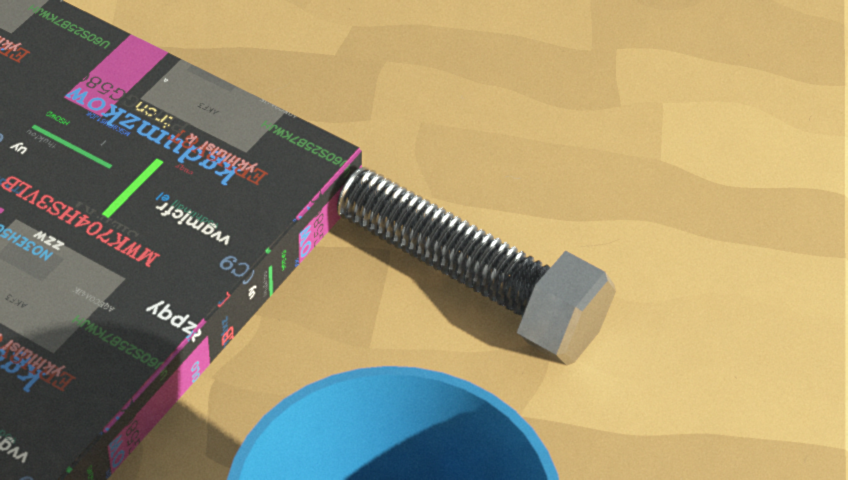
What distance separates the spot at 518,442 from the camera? 548 mm
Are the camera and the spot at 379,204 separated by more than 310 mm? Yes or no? Yes
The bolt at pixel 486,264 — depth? 667 mm
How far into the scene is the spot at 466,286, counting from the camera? 675 mm
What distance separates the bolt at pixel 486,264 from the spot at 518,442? 127 mm
